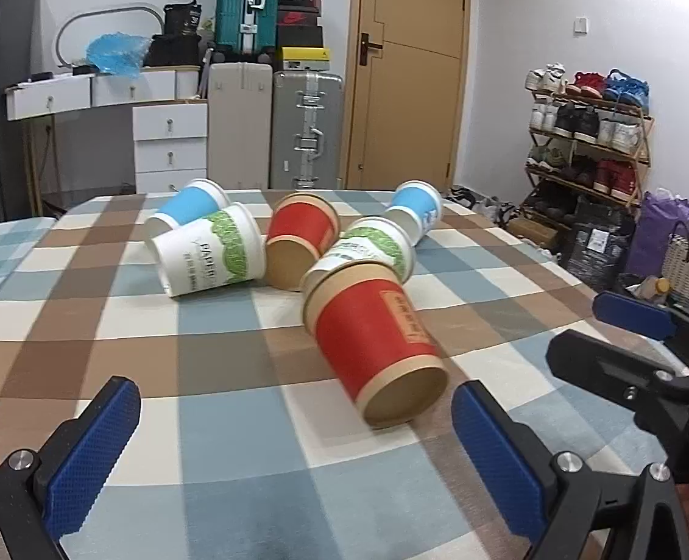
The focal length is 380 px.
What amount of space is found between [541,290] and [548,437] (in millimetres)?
252

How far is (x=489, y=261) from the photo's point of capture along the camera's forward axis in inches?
19.90

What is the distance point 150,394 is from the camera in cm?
22.3

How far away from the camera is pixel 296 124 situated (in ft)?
5.595

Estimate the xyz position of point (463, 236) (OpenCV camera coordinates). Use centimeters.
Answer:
(19.4, -6.8, 58.1)

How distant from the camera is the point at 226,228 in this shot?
329 mm

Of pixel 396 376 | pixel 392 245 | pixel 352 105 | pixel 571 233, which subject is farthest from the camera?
pixel 352 105

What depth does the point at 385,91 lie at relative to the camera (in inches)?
101.75

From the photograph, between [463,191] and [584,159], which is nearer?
[584,159]

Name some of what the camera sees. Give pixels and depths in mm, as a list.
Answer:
- red cup (375, 343): 223 mm
- white-green cup (207, 254): 321 mm
- checked tablecloth (195, 376): 246 mm

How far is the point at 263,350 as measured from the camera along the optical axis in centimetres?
28.4

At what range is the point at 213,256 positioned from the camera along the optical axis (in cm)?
32.3

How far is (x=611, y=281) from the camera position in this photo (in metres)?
1.579

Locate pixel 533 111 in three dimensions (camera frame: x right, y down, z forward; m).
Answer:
(1.241, -1.048, 2.001)

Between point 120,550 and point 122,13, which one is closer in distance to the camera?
point 120,550

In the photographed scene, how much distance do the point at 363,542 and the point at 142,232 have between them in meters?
0.462

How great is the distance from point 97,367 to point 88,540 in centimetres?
14.6

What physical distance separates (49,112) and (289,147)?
1.243 metres
